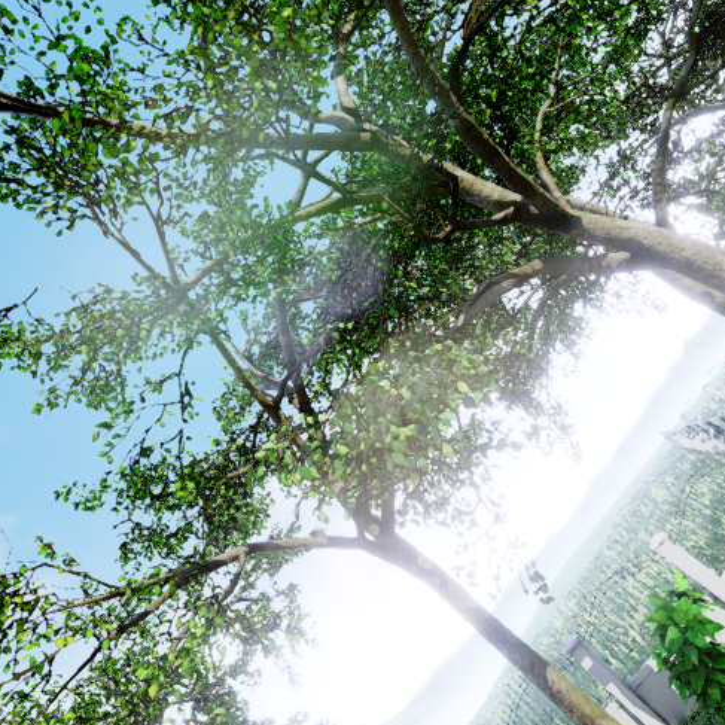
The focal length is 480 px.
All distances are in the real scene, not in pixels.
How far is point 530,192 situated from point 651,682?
11.2 m

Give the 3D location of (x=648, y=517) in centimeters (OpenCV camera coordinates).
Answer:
(1923, 1039, 3273)

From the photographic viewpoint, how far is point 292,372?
13215 mm

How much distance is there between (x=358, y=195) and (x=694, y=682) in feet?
33.4

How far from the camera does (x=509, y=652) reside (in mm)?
10599

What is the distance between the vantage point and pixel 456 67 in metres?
7.64

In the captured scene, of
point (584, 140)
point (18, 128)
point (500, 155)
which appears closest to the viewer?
point (500, 155)

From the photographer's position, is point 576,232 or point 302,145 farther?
point 302,145

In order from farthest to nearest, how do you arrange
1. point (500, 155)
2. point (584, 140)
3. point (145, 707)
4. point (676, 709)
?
1. point (584, 140)
2. point (145, 707)
3. point (676, 709)
4. point (500, 155)

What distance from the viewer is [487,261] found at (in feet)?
53.3

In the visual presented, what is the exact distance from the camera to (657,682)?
11.1 m

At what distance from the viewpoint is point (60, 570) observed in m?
8.17

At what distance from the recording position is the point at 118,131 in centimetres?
870

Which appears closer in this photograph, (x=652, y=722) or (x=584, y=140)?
(x=652, y=722)

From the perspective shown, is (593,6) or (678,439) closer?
(593,6)

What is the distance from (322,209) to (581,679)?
1889cm

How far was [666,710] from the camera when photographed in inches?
430

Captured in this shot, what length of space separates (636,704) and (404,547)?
242 inches

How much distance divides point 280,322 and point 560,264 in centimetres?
779

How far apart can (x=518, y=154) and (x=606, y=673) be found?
12.2 m

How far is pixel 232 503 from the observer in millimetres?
14753

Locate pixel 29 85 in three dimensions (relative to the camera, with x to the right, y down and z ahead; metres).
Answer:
(-6.30, -5.23, 8.76)

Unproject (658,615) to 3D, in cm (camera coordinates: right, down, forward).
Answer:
(530, 452, 874)
